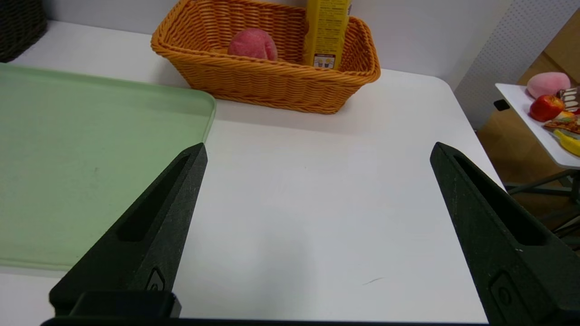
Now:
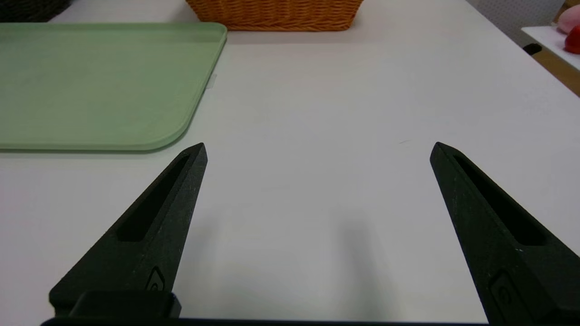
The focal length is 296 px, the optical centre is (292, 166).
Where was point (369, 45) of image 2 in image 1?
[355, 137]
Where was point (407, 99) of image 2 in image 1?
[383, 221]
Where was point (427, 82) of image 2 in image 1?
[403, 198]
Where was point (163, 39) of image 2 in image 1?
[149, 104]
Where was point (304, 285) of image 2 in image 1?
out of view
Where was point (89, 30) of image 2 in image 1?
[68, 79]
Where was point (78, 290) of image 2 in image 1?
on the gripper
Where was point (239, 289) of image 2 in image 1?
out of view
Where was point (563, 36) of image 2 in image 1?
[530, 100]
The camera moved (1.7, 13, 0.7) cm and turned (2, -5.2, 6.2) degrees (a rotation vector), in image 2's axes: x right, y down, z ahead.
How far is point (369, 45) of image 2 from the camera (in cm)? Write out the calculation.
In image 1: (355, 137)
Lens distortion: small
Corrected for the turn = (355, 137) rotated by (-2, 5.2, -6.2) degrees = (380, 139)
Shift in y = 139 - 45 = 94 px
Pixels from centre = 139 - 166 = -27 px
Depth = (focal length * move down - pixels from centre * move ahead) / shift = (296 * 13 - (-27) * 0.7) / 94 = (3848 - (-18.9)) / 94 = 3866.9 / 94 = 41.1 cm
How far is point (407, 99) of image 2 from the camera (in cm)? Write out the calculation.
In image 1: (383, 221)
Lens distortion: small
Corrected for the turn = (383, 221) rotated by (-2, 5.2, -6.2) degrees = (420, 222)
Shift in y = 222 - 99 = 123 px
Pixels from centre = 222 - 166 = 56 px
Depth = (focal length * move down - pixels from centre * move ahead) / shift = (296 * 13 - 56 * 0.7) / 123 = (3848 - 39.2) / 123 = 3808.8 / 123 = 31.0 cm
